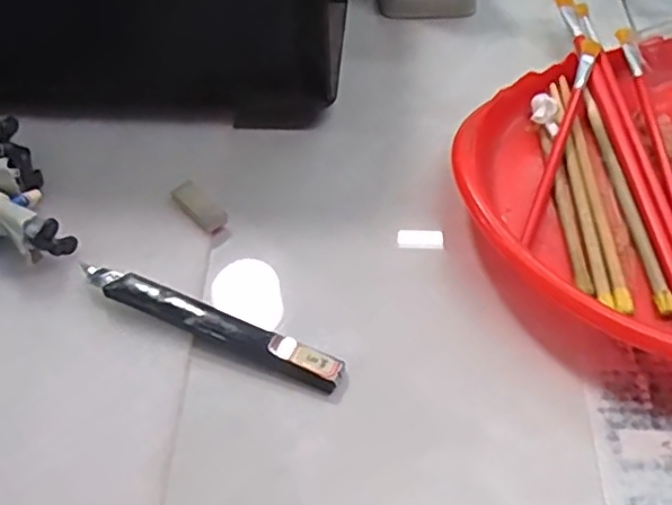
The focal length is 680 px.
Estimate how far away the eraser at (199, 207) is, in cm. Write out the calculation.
Edges: (177, 186), (222, 228)
True size across the line of sight ≈ 3.3 cm
Apparent size = √((222 − 177)² + (228 − 186)²) = 62 px
Depth = focal length × true size / apparent size = 680 × 3.3 / 62 = 36.2 cm
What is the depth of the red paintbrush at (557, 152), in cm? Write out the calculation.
Edges: (588, 39), (528, 247)
True size across the line of sight ≈ 12.4 cm
Apparent size = √((588 − 528)² + (247 − 39)²) = 216 px
Depth = focal length × true size / apparent size = 680 × 12.4 / 216 = 39.0 cm
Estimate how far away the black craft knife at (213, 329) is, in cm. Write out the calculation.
Edges: (85, 272), (340, 378)
True size across the line of sight ≈ 13.1 cm
Apparent size = √((340 − 85)² + (378 − 272)²) = 276 px
Depth = focal length × true size / apparent size = 680 × 13.1 / 276 = 32.3 cm
